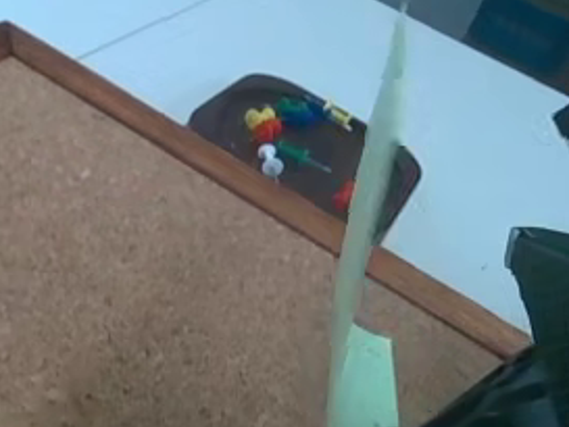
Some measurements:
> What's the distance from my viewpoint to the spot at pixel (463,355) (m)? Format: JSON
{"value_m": 0.271}
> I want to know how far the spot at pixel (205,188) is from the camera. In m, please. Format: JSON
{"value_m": 0.286}
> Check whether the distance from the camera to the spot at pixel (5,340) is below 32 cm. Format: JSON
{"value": true}
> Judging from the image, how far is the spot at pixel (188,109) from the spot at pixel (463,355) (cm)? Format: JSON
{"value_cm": 15.4}
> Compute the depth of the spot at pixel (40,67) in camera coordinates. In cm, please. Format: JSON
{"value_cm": 30.5}
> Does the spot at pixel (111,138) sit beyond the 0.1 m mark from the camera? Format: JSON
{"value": true}
